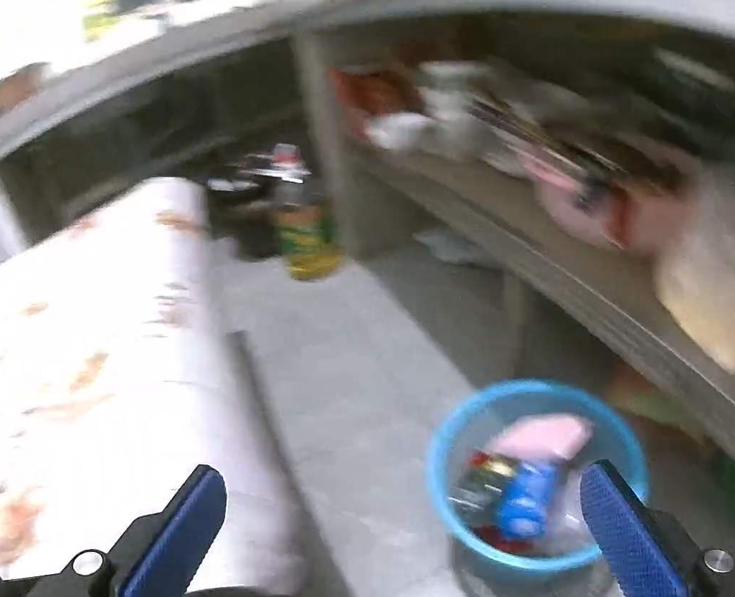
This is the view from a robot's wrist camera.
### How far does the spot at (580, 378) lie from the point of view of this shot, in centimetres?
About 76.1 cm.

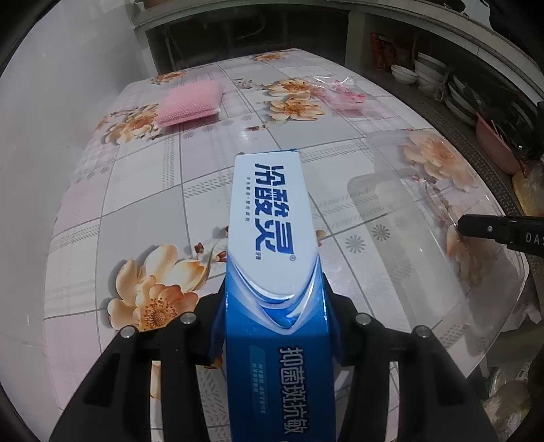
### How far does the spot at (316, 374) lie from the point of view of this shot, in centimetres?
About 7.0 cm.

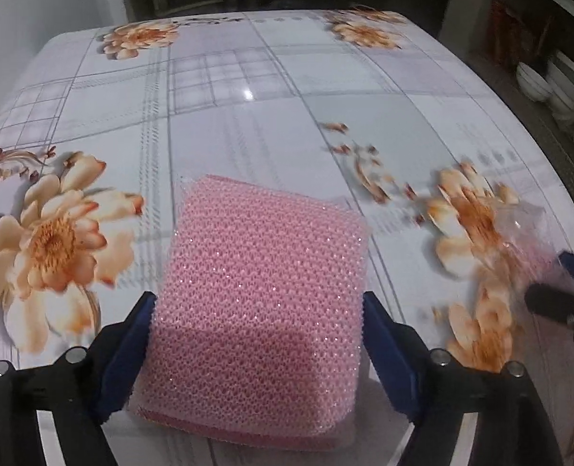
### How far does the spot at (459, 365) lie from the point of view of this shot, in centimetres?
About 6.8 cm.

